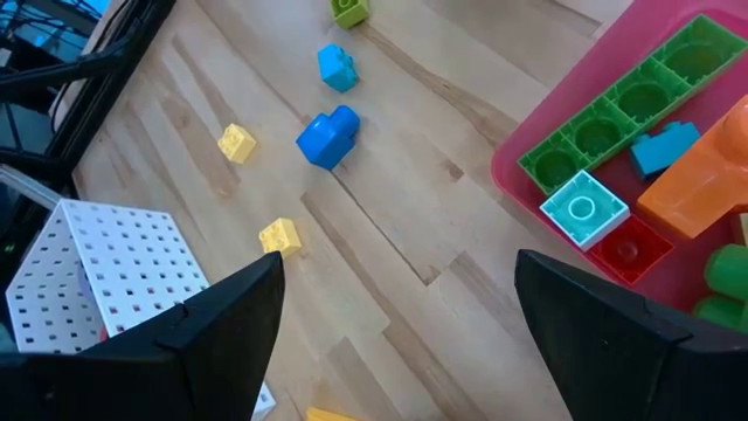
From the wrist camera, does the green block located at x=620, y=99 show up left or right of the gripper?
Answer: right
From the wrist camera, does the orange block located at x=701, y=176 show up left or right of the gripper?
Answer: right
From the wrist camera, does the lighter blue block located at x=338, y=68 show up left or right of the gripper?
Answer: left
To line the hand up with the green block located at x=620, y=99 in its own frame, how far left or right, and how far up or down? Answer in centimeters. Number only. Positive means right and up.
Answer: (14.4, 3.7)
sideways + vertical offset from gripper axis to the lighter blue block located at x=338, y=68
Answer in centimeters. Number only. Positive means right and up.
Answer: (-4.2, 5.4)
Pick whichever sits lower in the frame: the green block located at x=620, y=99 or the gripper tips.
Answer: The gripper tips
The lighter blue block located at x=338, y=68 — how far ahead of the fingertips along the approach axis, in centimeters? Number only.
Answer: 27.5
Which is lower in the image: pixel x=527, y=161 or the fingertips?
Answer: The fingertips
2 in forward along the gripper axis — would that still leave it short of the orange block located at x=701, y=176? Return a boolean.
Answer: True
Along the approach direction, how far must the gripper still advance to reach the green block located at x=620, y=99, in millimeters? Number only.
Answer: 149
